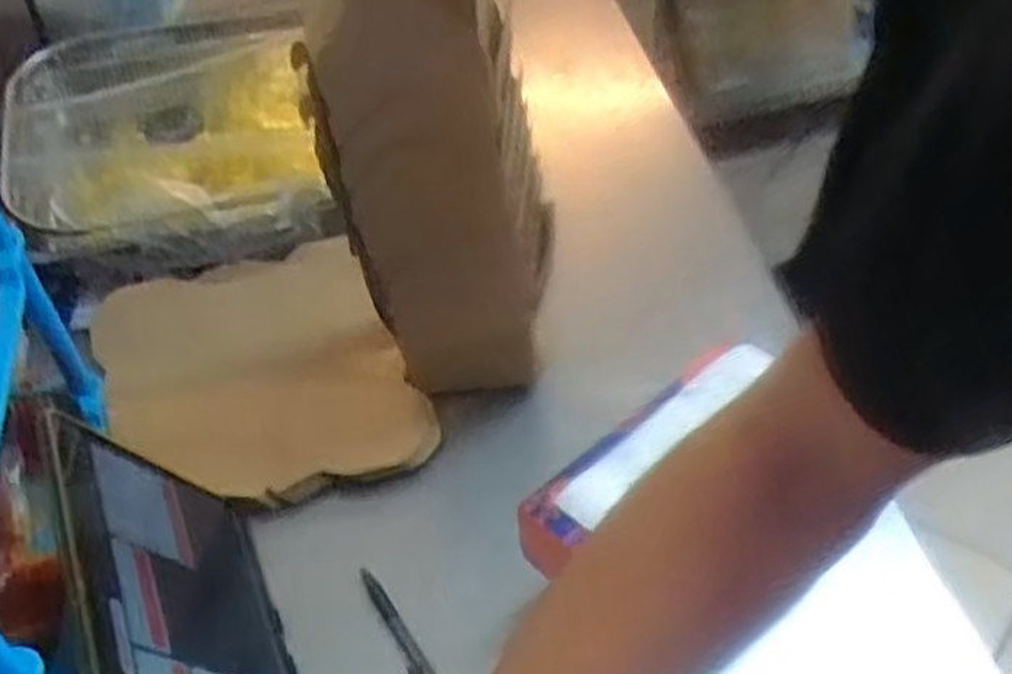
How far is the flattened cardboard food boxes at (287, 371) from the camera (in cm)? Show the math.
Edges: (108, 435), (404, 366)
Real span ≈ 23.7 cm
Span in the image = sqrt((404 - 108)^2 + (435 - 366)^2) = 304 px
Focal length ≈ 1050 px
Depth = focal length * real span / span in the image = 1050 * 23.7 / 304 = 81.9 cm
